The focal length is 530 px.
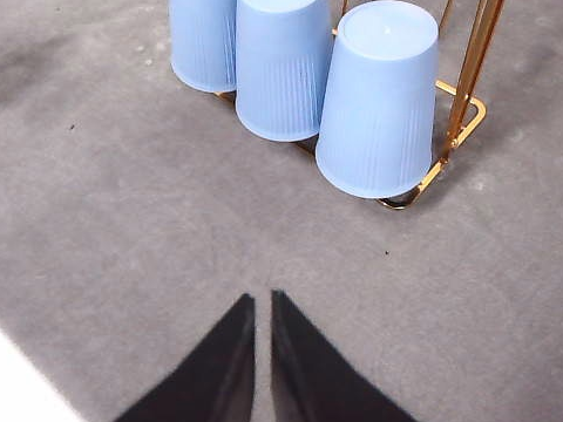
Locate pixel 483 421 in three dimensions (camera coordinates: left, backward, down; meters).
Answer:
(-0.120, -0.329, 0.125)

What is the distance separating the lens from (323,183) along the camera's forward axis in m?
0.423

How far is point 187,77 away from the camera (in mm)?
409

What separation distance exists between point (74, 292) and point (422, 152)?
268mm

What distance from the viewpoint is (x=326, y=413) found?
0.249 feet

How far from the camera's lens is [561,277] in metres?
0.370

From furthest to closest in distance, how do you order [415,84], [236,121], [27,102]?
[27,102] → [236,121] → [415,84]

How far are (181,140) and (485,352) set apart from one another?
286mm

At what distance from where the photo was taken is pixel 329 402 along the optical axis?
79mm

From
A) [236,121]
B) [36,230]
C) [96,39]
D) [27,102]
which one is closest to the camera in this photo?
[36,230]

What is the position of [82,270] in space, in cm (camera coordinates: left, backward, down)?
(15.1, -40.1, 4.5)

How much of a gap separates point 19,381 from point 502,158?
0.390 m

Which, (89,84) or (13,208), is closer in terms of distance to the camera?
(13,208)

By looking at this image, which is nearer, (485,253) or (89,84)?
(485,253)

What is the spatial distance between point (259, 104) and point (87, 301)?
191 mm

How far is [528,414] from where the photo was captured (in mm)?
330

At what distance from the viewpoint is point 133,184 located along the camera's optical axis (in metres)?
0.438

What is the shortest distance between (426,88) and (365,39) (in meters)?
0.045

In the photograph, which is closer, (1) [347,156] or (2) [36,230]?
(1) [347,156]

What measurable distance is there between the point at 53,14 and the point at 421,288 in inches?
18.69

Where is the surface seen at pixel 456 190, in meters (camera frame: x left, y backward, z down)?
(-0.134, -0.410, -0.016)

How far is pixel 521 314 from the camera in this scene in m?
0.360

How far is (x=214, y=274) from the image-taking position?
39.0cm
